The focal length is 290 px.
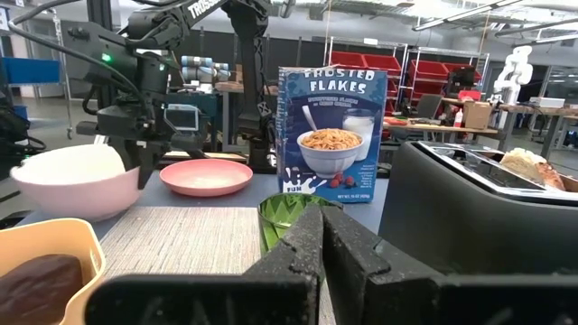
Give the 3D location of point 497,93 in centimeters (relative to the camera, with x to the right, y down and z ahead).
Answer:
(213.3, -73.1, 298.5)

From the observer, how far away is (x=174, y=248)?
1.325ft

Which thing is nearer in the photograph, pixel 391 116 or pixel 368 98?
pixel 368 98

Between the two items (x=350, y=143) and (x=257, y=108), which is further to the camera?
(x=257, y=108)

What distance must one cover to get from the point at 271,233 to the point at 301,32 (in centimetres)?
448.0

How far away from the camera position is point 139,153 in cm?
46.7

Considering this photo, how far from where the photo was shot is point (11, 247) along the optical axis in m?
0.292

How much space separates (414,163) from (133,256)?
36.7cm

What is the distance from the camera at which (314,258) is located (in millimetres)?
65

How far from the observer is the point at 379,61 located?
12.262 ft

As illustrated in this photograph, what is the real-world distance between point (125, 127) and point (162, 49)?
133 millimetres

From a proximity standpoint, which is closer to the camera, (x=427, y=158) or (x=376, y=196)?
(x=427, y=158)

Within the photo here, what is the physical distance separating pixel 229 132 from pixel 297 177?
2305 mm

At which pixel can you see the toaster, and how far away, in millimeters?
[470,212], 207 millimeters

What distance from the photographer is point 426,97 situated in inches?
138.91

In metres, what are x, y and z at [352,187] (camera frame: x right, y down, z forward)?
(0.123, 0.045, 0.576)

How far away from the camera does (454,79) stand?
3653 millimetres

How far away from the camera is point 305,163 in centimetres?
55.2
